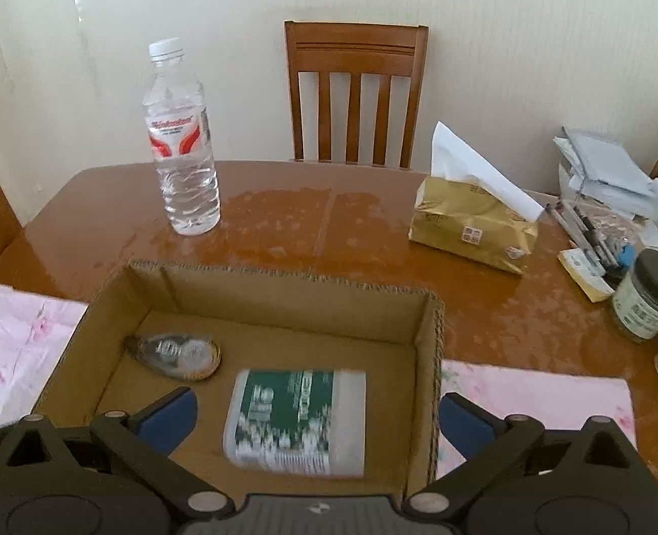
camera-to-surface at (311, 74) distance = 97.8 centimeters
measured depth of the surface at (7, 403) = 24.7 centimeters
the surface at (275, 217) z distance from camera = 43.7 centimeters
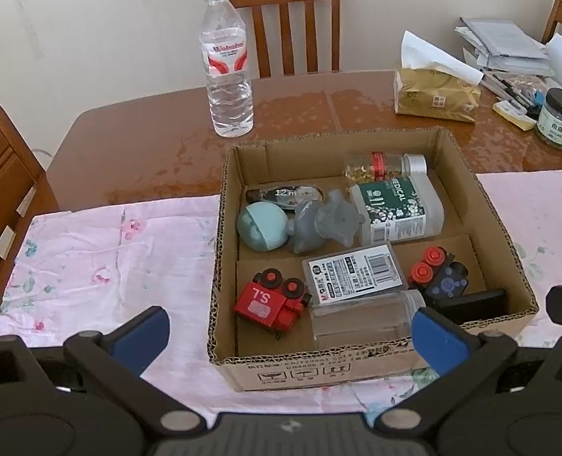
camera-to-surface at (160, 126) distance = 57.7 centimeters
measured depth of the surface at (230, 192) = 37.5 centimeters
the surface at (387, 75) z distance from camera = 63.7 centimeters
